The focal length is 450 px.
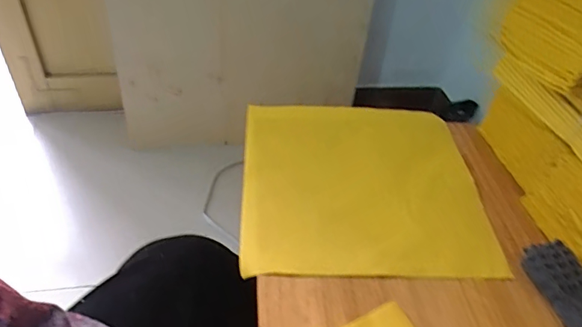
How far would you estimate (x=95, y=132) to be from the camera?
127.6 cm

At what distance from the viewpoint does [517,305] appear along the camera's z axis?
1.545 ft

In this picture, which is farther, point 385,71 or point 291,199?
point 385,71

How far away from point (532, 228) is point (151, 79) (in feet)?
3.081

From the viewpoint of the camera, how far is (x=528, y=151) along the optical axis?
0.591 meters

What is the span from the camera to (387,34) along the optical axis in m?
1.280

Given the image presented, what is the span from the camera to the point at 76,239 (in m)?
1.213

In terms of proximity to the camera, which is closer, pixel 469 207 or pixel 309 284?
pixel 309 284

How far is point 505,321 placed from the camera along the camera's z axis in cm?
45.8

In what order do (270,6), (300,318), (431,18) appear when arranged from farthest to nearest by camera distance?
1. (431,18)
2. (270,6)
3. (300,318)

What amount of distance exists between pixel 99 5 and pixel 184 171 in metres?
0.470

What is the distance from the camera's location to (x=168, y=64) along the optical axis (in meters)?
1.138

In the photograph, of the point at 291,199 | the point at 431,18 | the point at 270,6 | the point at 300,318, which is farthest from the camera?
the point at 431,18

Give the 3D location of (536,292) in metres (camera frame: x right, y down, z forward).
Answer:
(0.263, 0.138, 0.484)

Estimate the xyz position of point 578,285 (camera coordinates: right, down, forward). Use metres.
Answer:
(0.299, 0.127, 0.469)

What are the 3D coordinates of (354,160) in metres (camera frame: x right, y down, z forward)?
(0.082, -0.004, 0.587)

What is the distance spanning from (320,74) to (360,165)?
0.703 m

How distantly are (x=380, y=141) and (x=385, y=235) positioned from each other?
150 mm

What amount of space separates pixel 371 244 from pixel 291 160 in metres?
0.146

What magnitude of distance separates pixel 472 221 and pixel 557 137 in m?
0.143

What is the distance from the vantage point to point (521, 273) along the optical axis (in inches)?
19.71

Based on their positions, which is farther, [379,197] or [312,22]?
[312,22]

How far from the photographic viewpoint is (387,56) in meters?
1.323
